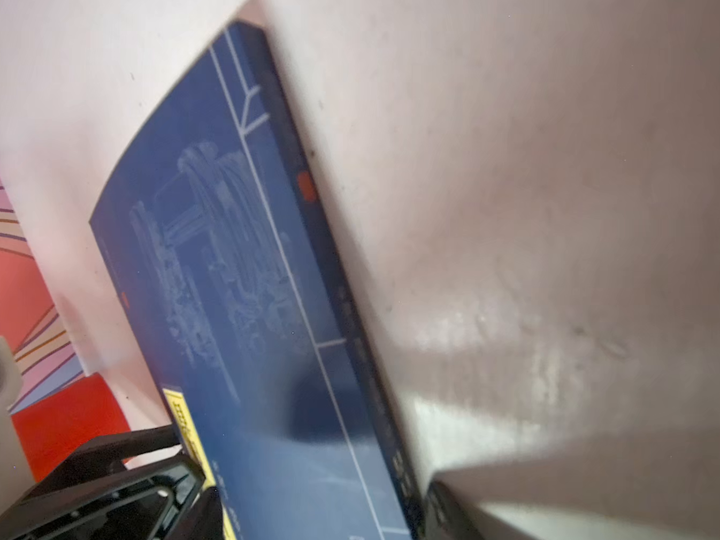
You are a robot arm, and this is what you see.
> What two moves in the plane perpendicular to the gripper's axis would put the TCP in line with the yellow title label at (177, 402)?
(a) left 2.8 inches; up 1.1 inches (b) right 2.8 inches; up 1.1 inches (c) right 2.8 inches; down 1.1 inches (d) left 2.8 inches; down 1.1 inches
d
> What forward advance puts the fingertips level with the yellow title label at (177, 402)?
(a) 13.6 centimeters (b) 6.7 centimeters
b
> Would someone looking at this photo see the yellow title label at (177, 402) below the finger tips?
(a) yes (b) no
b
